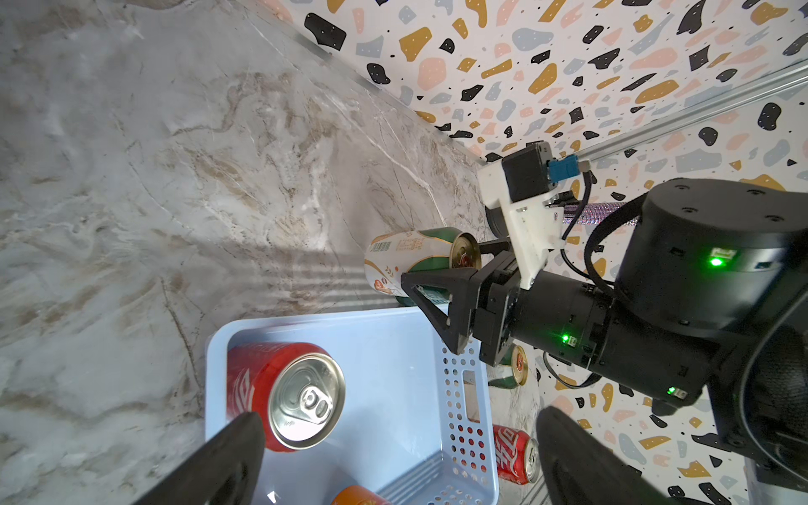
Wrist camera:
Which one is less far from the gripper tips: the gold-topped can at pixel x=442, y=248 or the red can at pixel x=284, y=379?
red can
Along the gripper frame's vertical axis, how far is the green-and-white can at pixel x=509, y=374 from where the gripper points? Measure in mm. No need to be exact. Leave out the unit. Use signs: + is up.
-220
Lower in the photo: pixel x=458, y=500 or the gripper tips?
pixel x=458, y=500
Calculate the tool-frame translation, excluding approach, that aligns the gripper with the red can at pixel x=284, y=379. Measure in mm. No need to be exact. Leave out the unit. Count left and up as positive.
(71, -52)
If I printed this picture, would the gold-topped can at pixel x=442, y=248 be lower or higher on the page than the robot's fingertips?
higher
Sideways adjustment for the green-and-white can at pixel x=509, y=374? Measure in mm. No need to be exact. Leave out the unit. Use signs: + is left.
-154
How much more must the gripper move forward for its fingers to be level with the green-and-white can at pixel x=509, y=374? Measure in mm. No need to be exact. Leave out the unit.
224
